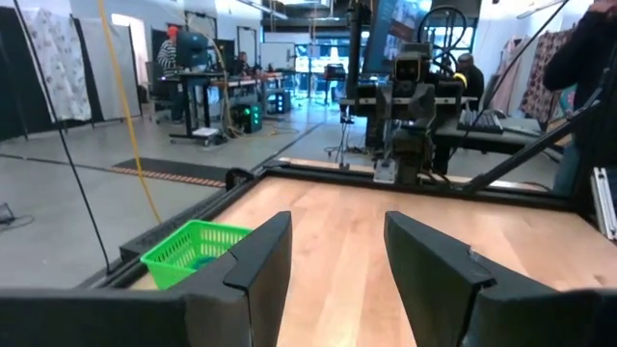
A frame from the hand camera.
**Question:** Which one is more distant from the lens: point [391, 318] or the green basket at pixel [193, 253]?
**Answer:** Looks like the green basket at pixel [193, 253].

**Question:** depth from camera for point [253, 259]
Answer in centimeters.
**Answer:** Estimated at 7.0 cm.

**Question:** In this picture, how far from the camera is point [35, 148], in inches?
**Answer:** Approximately 152.3 in.

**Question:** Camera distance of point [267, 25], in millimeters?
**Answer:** About 5454 mm.

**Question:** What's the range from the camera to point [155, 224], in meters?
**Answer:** 2.239 m.

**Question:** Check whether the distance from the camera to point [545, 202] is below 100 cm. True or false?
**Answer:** True

